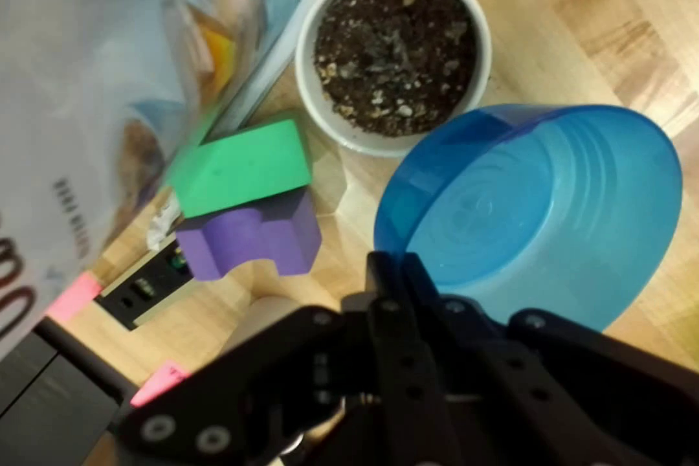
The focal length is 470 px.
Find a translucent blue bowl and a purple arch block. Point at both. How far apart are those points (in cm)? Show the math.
Translucent blue bowl: at (498, 206), depth ~ 20.4 cm
Purple arch block: at (248, 236), depth ~ 28.4 cm
Difference across the image ~ 11.8 cm
Depth difference = 28.4 - 20.4 = 8.0 cm
Distance = sqrt(difference across the image**2 + depth difference**2) = sqrt(11.8**2 + 8.0**2) = 14.3 cm
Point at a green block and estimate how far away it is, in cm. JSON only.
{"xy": [246, 167], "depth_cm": 25.5}
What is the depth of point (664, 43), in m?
0.217
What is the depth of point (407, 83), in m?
0.222
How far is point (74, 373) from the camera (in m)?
2.413
